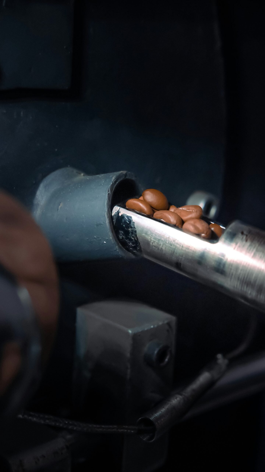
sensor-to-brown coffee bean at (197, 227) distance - 24.2 centimetres
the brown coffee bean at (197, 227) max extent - 1.1 centimetres
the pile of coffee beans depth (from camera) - 25.7 centimetres
